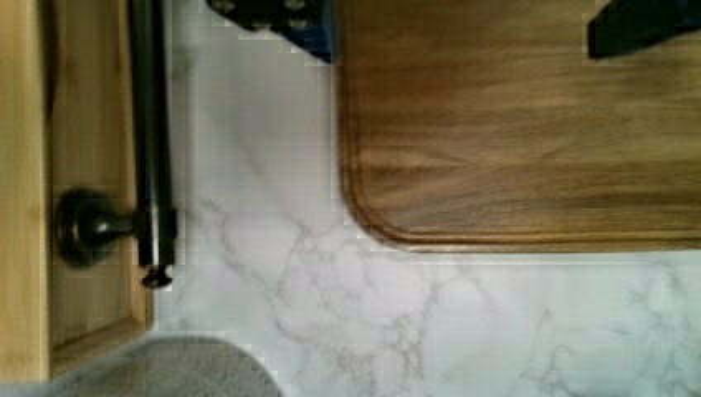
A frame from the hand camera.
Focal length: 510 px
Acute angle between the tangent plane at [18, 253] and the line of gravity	87 degrees
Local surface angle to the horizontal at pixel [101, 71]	89 degrees
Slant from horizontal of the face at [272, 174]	0 degrees
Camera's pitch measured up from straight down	5 degrees
